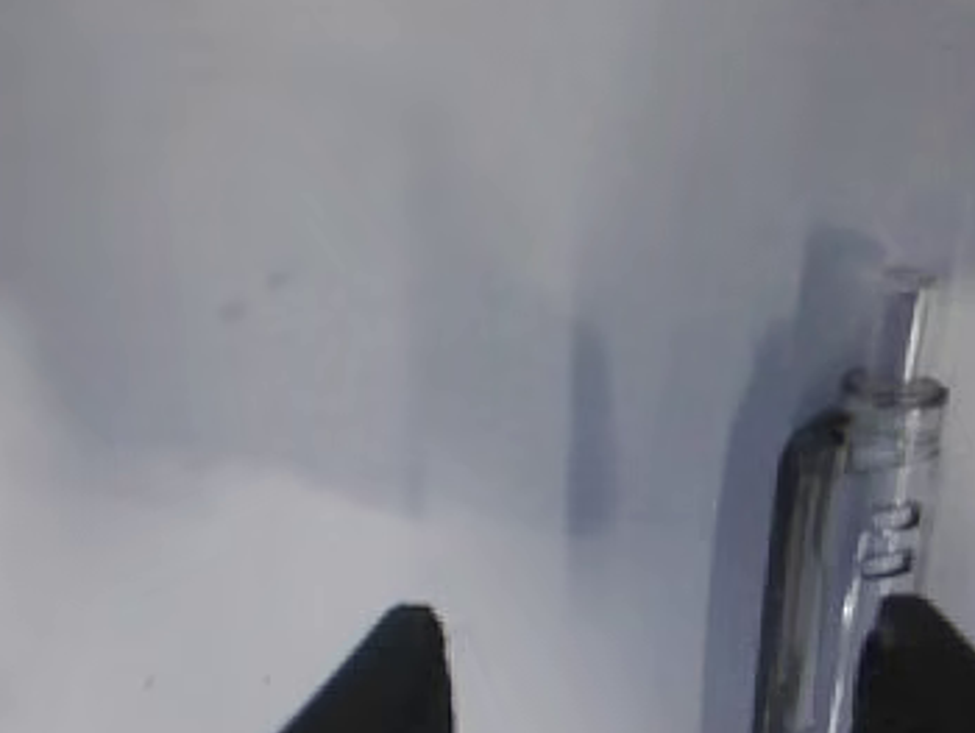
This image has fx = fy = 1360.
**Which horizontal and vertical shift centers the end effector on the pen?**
2.3 cm right, 0.7 cm up

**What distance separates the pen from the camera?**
~13.7 cm

